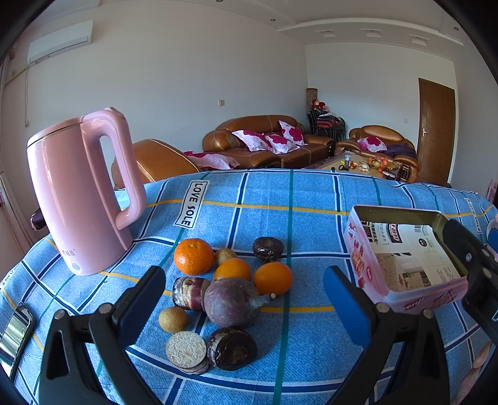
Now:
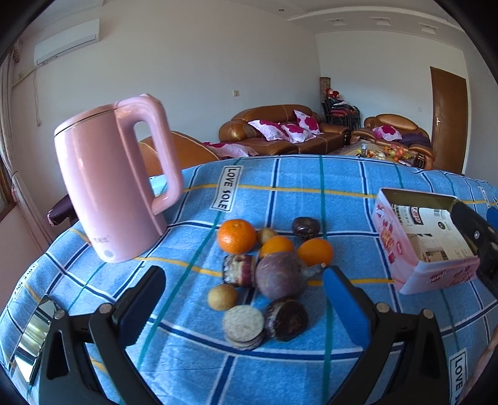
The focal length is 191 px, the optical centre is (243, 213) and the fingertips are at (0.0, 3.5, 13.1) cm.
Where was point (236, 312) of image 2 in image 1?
[180, 337]
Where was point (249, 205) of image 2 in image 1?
[212, 223]
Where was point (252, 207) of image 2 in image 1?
[215, 224]
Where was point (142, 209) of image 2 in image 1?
[106, 224]
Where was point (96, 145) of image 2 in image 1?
[62, 159]
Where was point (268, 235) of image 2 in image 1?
[225, 256]
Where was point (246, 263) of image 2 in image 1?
[196, 287]
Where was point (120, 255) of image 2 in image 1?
[86, 269]
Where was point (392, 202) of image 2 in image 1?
[367, 220]
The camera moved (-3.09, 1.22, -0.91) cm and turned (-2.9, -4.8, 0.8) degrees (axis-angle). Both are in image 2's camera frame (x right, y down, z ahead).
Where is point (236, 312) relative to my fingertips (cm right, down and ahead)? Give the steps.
Match in image 1: (180, 337)
Lens distortion: too large to triangulate
Estimated depth ≈ 13.4 cm
Right of the camera ≈ -0.6 cm
Down from the camera ≈ 7.7 cm
From the fingertips = (right, down, depth) − fingertips = (-0.6, 7.7, 13.4) − (0.0, 3.5, 13.1) = (-0.6, 4.2, 0.3) cm
If I closed now, would that point be between the fingertips? no
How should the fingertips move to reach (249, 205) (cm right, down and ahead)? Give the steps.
Match in image 1: (212, 223)
Lens distortion: small
Without the rotation = (212, 223) rotated by (2.9, 4.8, -0.8) degrees = (228, 214)
Shift in x = 228 − 249 = -21 px
Pixels from centre = 228 − 243 = -15 px
Depth = (focal length × move right − pixels from centre × move ahead) ÷ shift = (191 × (-3.09) − (-15) × (-0.91)) ÷ (-21) = (-590.19 − 13.65) ÷ (-21) = -603.84 ÷ (-21) = 28.8 cm
Right of the camera = (x − centre x) × depth ÷ focal length = (249 − 243) × 28.8 ÷ 191 = 0.9 cm
Down from the camera = (y − centre y) × depth ÷ focal length = (205 − 213) × 28.8 ÷ 191 = -1.2 cm
From the fingertips = (right, down, depth) − fingertips = (0.9, -1.2, 28.8) − (0.0, 3.5, 13.1) = (0.9, -4.7, 15.7) cm
If I closed now, would that point be between the fingertips? no
